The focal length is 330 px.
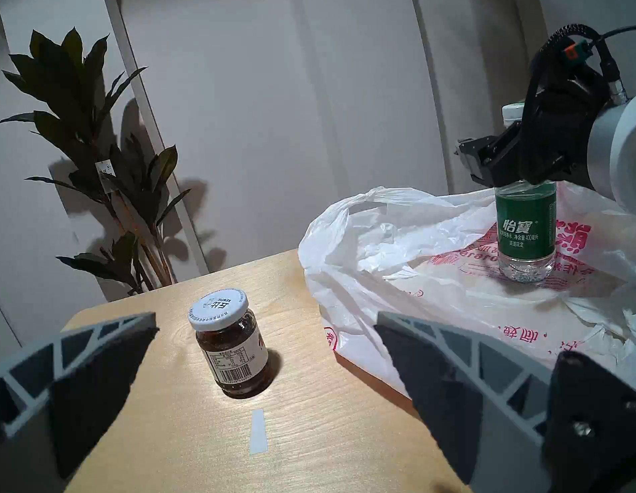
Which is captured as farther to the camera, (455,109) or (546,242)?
(455,109)

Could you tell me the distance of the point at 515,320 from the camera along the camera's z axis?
30.5cm

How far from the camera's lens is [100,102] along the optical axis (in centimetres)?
116.3

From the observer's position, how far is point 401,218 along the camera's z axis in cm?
47.2

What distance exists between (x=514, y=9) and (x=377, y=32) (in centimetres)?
99.8

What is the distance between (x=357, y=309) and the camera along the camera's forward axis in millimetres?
277

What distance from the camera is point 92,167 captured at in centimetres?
108.1

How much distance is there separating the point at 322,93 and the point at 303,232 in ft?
2.361

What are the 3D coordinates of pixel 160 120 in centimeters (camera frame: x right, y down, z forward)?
(-75.3, -61.1, 143.8)

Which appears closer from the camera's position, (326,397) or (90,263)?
(326,397)

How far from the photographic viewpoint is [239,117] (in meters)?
1.514

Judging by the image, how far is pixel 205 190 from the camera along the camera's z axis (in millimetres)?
1596

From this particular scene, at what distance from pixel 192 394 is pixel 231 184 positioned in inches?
55.66

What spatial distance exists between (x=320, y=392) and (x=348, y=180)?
1342 mm

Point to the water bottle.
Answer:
(526, 230)

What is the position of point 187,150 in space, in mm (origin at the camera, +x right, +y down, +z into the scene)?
(-638, -473, 1512)

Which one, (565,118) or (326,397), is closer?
(565,118)

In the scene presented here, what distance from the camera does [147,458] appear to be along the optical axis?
248mm
